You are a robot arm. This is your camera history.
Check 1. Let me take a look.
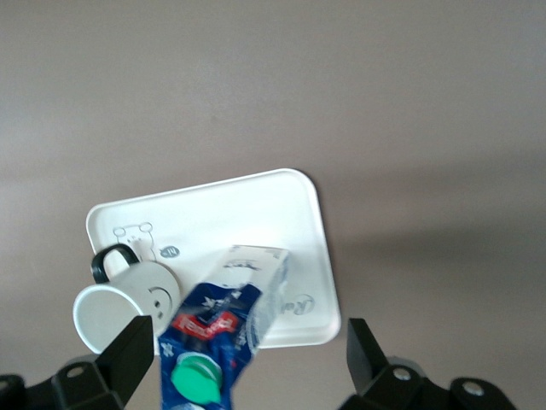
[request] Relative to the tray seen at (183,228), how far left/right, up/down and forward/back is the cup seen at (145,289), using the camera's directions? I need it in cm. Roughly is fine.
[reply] left by 3 centimeters, down by 7 centimeters, back by 4 centimeters
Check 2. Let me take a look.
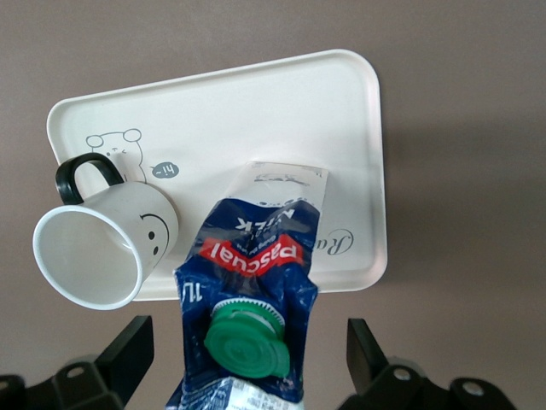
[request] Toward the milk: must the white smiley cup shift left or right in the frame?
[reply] right
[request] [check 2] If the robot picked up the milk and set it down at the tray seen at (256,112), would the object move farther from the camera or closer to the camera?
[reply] farther
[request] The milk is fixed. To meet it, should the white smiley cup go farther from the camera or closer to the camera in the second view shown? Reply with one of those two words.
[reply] closer
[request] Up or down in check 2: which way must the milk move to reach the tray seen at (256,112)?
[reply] up
